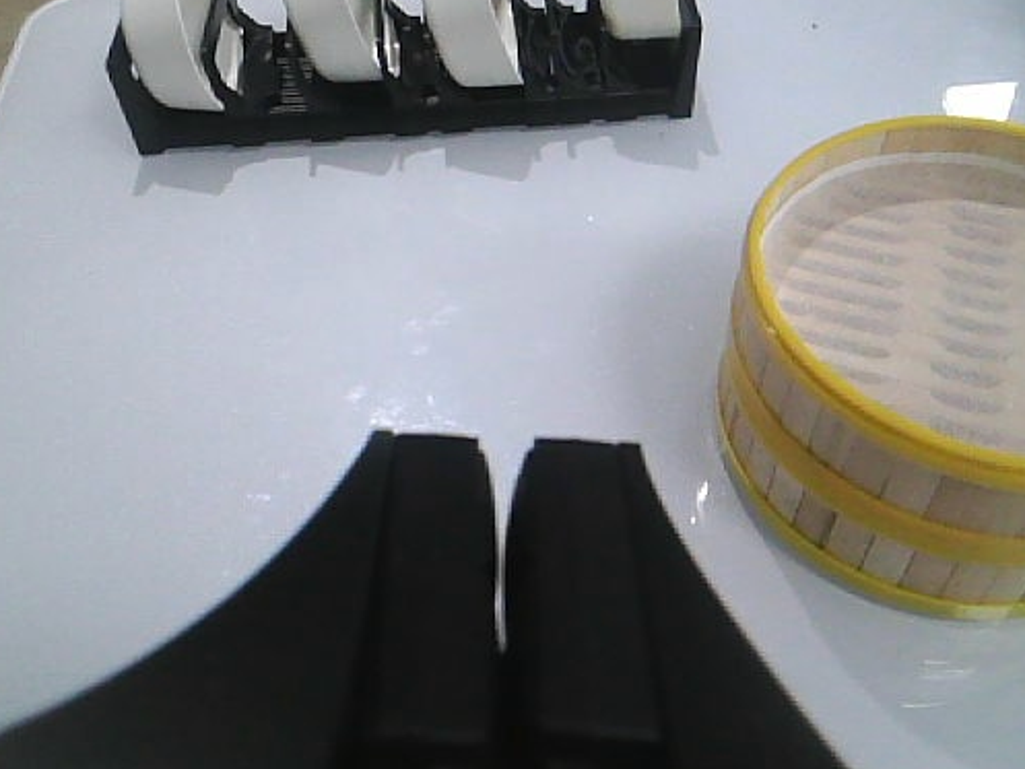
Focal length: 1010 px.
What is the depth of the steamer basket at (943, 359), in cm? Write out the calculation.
Real span ≈ 24.5 cm
Edges: (940, 118), (940, 613)
Span in pixels = 613 − 118 = 495 px
Distance from the camera = focal length × real span ÷ span in pixels = 1010 × 24.5 ÷ 495 = 50.0 cm
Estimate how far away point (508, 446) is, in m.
0.555
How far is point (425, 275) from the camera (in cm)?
64.3
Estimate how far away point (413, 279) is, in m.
0.641
